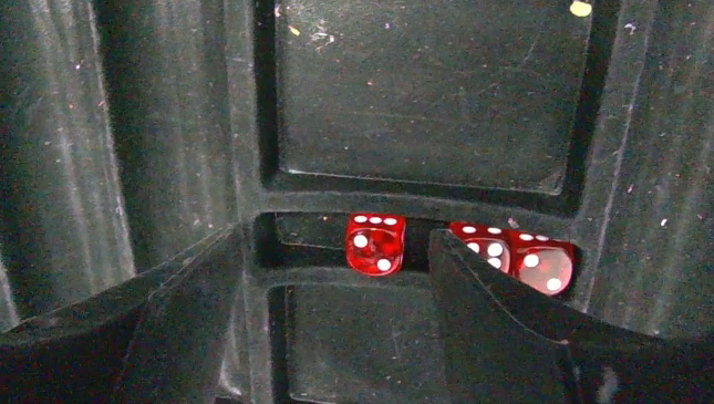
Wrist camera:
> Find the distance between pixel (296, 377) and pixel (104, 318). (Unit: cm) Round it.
14
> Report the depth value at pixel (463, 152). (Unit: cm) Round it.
15
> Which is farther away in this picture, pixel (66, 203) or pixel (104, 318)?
pixel (66, 203)
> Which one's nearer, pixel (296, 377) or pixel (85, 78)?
pixel (85, 78)
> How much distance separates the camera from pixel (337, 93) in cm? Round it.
15
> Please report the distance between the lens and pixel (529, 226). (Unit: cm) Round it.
14
